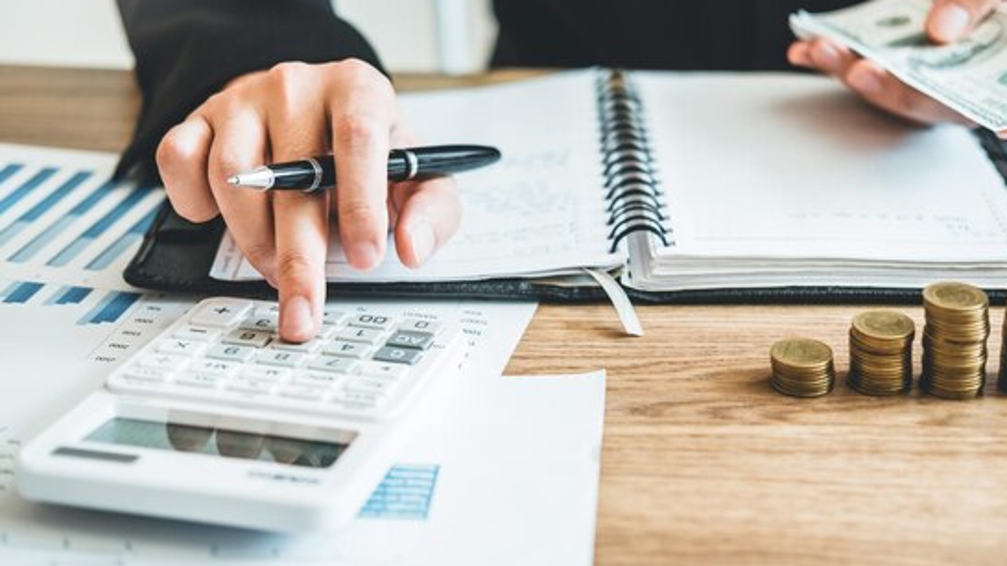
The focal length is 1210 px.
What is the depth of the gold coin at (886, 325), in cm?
65.2
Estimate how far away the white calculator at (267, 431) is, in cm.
58.0
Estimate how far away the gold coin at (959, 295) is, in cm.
64.2
